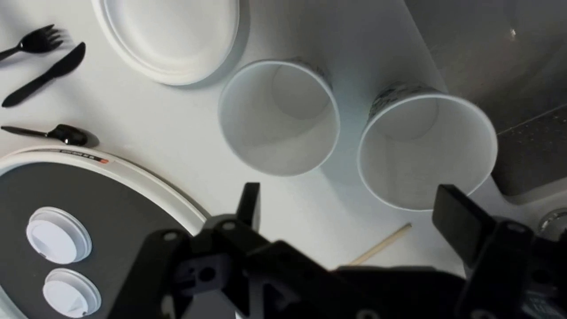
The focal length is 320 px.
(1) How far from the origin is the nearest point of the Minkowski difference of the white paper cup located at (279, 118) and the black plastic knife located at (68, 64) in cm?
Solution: about 20 cm
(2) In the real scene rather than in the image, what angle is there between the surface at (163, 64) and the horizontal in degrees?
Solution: about 21°
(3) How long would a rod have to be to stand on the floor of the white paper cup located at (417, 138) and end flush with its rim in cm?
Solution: about 11 cm
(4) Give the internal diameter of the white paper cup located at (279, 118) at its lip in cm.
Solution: about 8 cm
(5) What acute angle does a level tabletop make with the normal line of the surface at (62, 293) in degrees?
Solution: about 85°
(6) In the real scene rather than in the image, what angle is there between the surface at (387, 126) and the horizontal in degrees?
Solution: about 4°
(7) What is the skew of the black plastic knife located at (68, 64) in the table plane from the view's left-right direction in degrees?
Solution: about 28°
